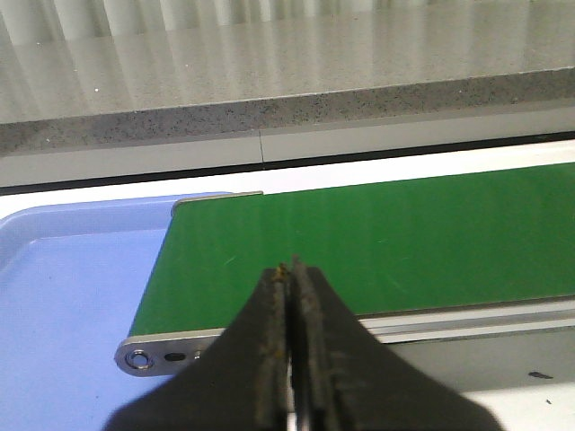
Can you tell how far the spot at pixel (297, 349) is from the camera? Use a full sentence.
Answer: In camera coordinates, the spot at pixel (297, 349) has a depth of 9.8 cm.
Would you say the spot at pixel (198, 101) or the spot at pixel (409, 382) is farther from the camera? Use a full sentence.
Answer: Of the spot at pixel (198, 101) and the spot at pixel (409, 382), the camera is farther from the spot at pixel (198, 101).
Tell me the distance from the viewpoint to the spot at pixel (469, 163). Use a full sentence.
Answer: Along the camera's viewing axis, the spot at pixel (469, 163) is 52.3 cm out.
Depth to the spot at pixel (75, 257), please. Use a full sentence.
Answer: The spot at pixel (75, 257) sits 43.6 cm from the camera.
